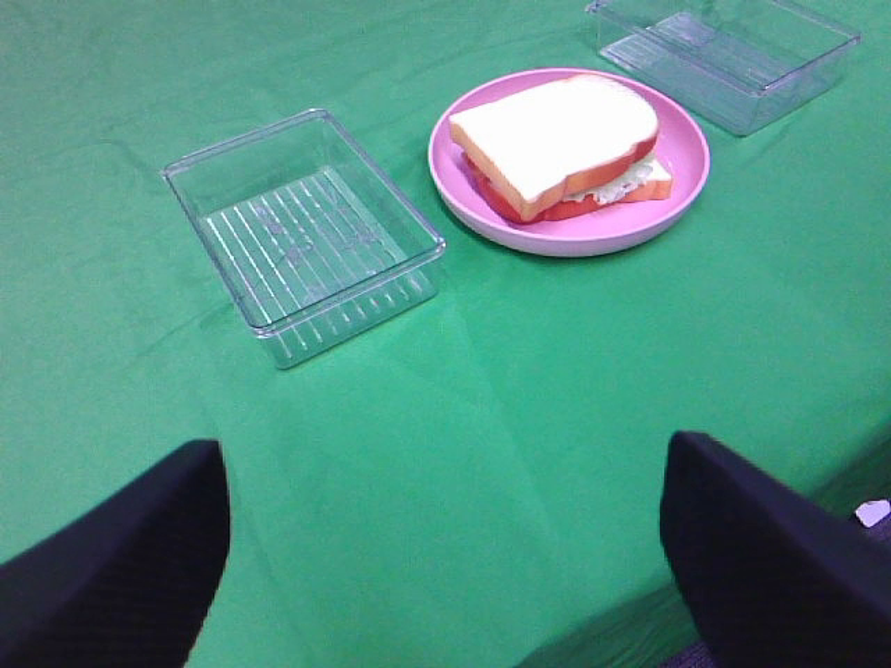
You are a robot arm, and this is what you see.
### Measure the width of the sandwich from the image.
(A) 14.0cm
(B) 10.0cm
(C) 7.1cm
A

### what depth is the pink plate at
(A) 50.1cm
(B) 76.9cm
A

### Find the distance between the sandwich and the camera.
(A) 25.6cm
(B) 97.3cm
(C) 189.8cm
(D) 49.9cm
D

